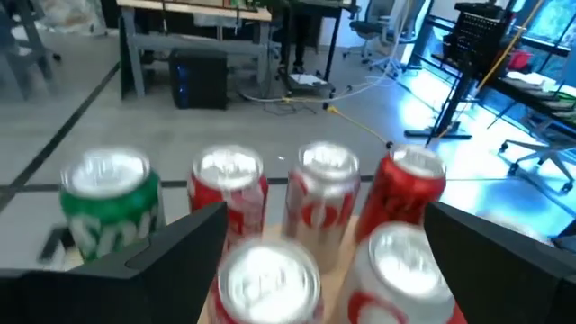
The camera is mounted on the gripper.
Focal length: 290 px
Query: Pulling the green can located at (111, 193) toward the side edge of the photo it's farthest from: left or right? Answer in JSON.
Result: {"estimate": "right"}
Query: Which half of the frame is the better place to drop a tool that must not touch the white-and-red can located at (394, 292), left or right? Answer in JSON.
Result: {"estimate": "left"}
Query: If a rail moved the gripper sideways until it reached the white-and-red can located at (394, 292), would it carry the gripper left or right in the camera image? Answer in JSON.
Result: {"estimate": "right"}
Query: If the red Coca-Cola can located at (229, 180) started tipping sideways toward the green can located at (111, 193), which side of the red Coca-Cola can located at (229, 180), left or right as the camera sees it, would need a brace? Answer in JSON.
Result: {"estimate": "left"}
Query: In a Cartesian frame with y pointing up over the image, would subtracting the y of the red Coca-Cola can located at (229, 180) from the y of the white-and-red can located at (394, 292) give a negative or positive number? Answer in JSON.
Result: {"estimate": "negative"}
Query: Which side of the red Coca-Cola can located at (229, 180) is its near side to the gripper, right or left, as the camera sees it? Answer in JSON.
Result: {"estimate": "right"}
